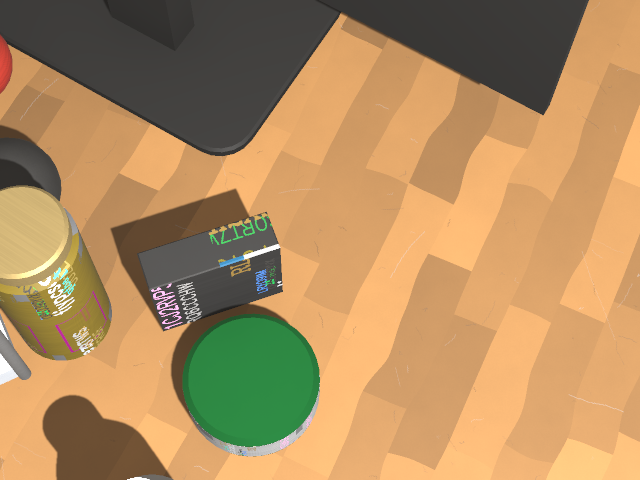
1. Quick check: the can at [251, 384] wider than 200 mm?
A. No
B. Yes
A. No
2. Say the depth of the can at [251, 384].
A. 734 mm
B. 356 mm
A. 734 mm
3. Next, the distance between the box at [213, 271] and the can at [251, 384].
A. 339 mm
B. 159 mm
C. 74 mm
C. 74 mm
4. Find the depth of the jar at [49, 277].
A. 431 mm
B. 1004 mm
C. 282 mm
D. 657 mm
D. 657 mm
